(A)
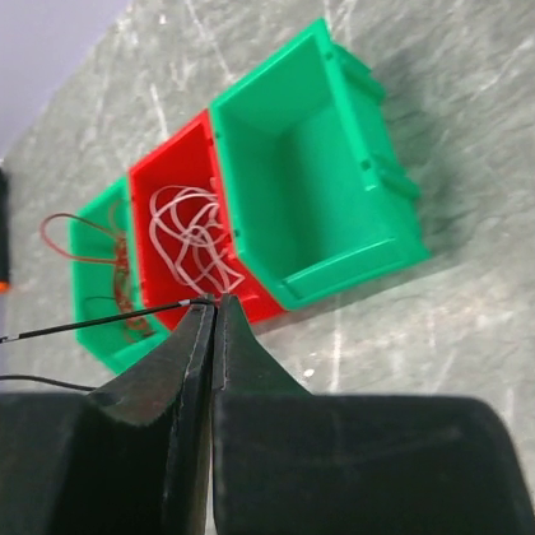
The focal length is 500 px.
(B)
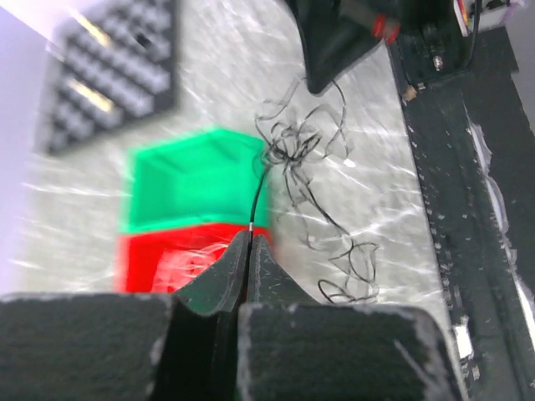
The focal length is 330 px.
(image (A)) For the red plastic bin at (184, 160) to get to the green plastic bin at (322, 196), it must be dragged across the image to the right.
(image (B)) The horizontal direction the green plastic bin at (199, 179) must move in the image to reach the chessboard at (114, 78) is left.
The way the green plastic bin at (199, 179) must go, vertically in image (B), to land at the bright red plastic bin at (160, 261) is down.
